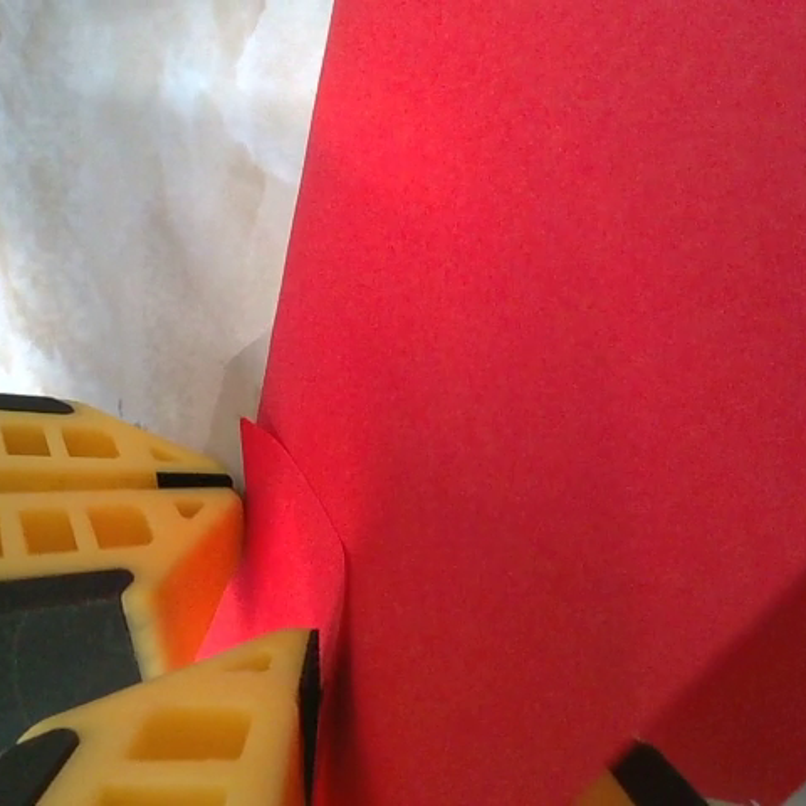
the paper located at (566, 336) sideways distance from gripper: Right: 2.5 centimeters.
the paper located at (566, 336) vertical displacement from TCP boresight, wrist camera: Up: 4.8 centimeters.
